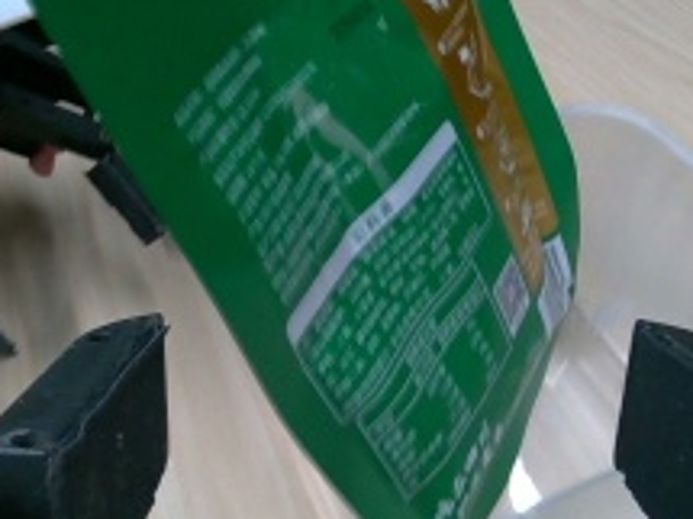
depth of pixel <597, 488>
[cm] 20 centimeters
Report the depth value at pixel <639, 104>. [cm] 40 centimeters
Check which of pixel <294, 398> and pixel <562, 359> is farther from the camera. pixel <562, 359>
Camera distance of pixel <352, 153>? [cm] 18 centimeters
